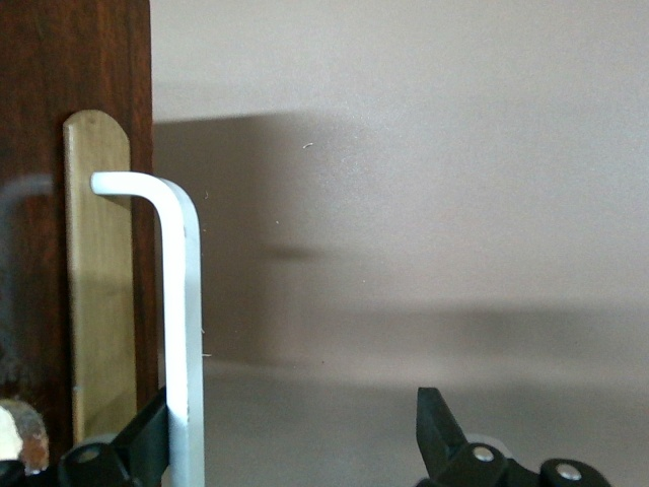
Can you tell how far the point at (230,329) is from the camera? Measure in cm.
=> About 28.1 cm.
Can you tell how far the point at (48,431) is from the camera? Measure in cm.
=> About 12.7 cm.
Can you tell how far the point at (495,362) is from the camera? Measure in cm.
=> About 24.7 cm.
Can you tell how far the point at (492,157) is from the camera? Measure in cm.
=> About 24.0 cm.
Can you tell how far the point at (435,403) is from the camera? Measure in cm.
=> About 13.1 cm.
